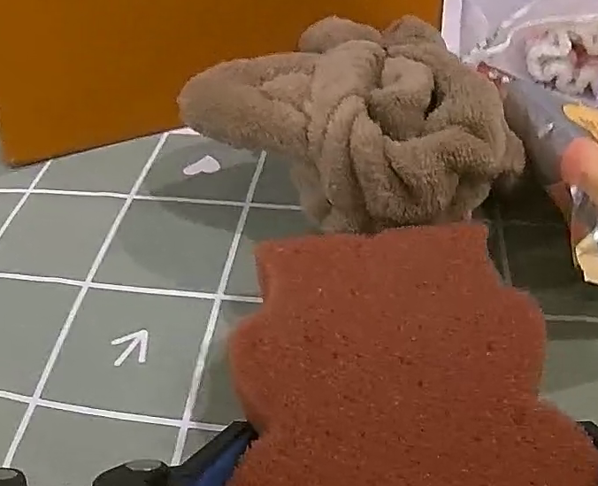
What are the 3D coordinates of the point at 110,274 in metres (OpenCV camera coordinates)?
(-0.065, 0.010, 0.220)

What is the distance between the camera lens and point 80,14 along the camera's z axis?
242 mm

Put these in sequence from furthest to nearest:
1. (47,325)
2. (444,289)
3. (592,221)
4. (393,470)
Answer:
(47,325)
(592,221)
(444,289)
(393,470)

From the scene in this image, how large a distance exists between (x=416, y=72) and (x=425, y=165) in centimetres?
5.0

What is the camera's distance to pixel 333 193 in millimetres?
190

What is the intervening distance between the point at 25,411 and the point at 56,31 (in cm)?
14.7

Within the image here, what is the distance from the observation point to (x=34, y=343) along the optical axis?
7.76 inches

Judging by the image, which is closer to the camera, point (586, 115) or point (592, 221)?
point (592, 221)

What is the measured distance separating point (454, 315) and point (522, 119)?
11.5cm

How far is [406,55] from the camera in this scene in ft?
0.77

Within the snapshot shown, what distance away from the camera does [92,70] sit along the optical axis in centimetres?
25.9

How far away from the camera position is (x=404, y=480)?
0.11 m

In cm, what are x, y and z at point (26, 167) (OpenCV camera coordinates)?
(-12.1, -3.3, 27.3)

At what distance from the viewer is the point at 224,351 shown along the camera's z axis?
0.636 feet

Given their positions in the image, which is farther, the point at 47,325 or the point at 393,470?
the point at 47,325

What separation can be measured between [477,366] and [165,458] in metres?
0.09

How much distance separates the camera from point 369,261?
0.15 metres

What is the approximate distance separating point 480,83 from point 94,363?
152mm

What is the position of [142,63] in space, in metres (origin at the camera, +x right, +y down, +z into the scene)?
(-0.067, -0.075, 0.266)

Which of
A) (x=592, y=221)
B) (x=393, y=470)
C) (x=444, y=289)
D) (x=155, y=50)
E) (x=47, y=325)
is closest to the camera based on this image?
(x=393, y=470)

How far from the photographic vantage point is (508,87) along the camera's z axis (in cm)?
23.8

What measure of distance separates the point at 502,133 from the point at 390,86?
0.04 metres

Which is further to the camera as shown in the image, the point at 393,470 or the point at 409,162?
the point at 409,162
